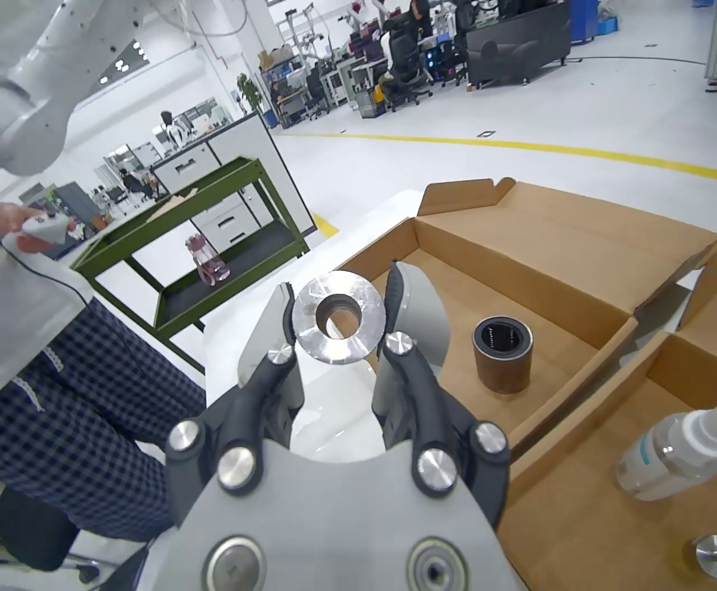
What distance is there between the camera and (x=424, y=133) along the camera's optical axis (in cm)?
271.6

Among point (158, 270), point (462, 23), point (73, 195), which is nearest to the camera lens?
point (158, 270)

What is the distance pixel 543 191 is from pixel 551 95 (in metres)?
2.796

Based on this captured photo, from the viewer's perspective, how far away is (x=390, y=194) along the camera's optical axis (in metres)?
2.019

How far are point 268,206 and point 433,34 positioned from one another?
448.2 centimetres

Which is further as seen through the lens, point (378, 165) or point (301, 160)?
point (301, 160)

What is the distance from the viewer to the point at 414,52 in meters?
3.416

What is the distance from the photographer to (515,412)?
257mm

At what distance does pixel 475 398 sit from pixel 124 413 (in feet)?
2.408

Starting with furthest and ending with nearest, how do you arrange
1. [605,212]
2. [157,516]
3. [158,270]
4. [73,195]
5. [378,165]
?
[73,195]
[158,270]
[378,165]
[157,516]
[605,212]

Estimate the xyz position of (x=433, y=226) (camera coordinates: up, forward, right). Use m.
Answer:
(0.088, 0.415, 0.131)

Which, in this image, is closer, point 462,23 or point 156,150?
point 462,23

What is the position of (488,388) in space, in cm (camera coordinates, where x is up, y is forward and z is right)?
(-11.6, 28.4, 15.2)

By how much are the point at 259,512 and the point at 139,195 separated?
6.466 meters

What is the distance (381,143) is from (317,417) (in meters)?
3.238

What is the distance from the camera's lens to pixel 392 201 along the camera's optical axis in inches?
25.72

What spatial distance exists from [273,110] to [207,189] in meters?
6.052

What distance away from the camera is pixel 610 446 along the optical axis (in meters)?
0.208

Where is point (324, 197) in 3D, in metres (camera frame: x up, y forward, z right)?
(0.804, 2.515, -0.239)

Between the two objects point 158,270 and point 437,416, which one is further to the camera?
point 158,270

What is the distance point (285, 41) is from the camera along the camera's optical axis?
199.97 inches

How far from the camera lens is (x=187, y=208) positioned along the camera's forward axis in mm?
818

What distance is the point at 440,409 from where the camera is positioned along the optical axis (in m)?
0.070
